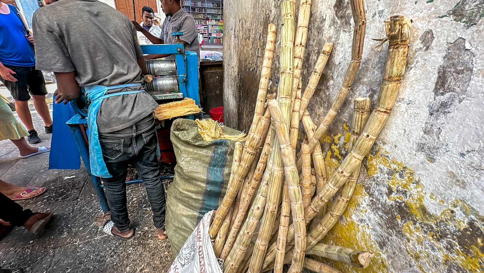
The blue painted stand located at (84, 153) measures 0.61 m across.
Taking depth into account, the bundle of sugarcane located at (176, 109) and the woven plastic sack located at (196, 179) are 0.58 m apart.
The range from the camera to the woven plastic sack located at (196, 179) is 1.42 m.
